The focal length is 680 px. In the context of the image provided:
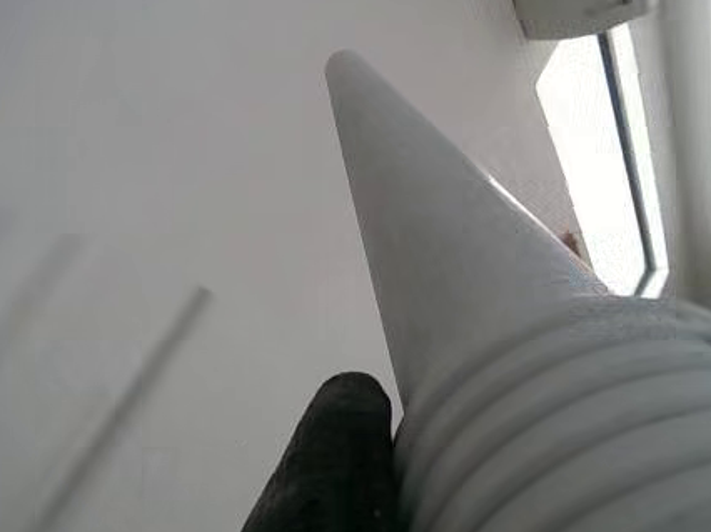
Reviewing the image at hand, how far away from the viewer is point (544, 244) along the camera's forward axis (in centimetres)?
9.4

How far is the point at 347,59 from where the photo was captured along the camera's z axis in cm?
16.4

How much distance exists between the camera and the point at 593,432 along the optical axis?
0.285 ft

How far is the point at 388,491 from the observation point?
7.8 cm

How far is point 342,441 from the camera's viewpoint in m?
0.08

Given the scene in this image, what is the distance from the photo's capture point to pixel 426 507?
8.2cm

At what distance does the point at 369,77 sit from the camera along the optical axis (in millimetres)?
144

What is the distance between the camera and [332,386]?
0.09 m

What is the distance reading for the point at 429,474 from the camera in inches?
3.16
